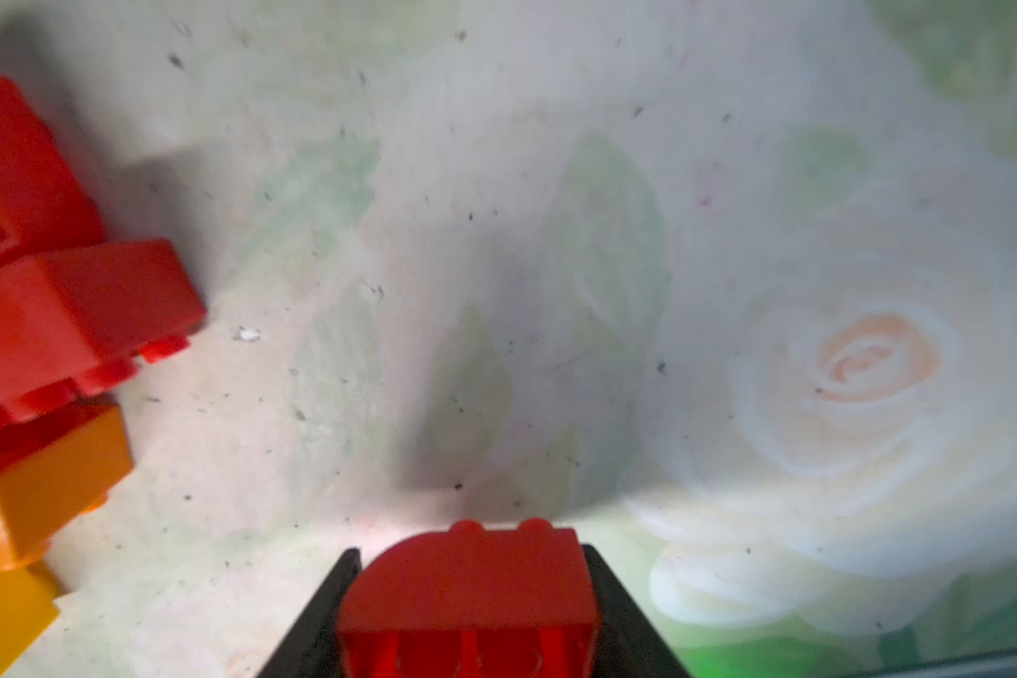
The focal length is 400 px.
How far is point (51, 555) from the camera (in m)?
0.120
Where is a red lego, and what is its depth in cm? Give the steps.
Position in the image: (26, 338)
Endpoints: (0, 268), (53, 408)
Size in the image = √((53 - 0)² + (408 - 268)²) = 150 px
Actual size ≈ 2.5 cm
Distance from the camera = focal length × actual size / size in the image = 400 × 2.5 / 150 = 6.7 cm
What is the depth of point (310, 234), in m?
0.094
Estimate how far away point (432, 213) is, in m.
0.092
